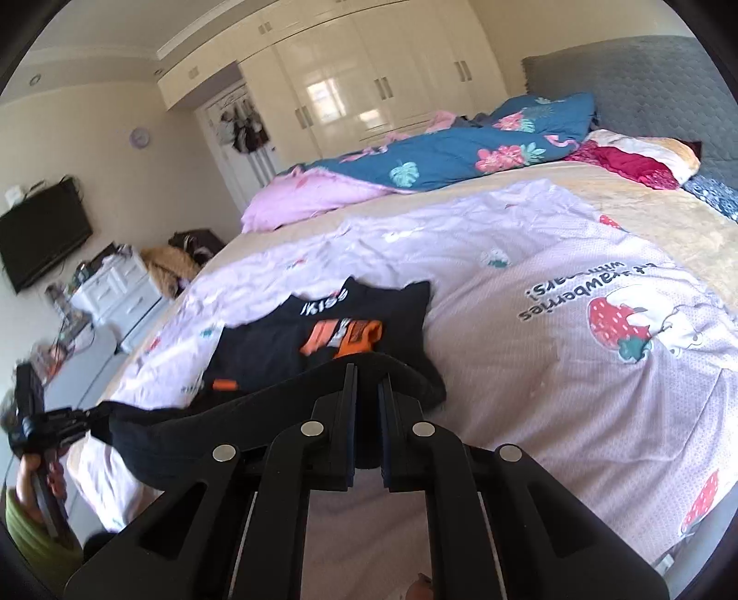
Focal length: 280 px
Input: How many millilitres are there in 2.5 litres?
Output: There are 2,500 millilitres in 2.5 litres.
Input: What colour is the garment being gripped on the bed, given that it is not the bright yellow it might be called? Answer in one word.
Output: Black
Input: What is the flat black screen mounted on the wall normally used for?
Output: It is normally used for watching television programmes and videos.
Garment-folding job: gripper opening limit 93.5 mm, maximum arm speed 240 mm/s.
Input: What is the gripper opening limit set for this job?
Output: The gripper opening limit is 93.5 mm.
Input: Taking the spot at pixel (431, 244) as the reference, how far behind it is the blue floral quilt at pixel (442, 157) in depth? Give it in centimeters. Digits only.
Output: 35.3
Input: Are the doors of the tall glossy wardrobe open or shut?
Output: The tall wardrobe doors are shut.
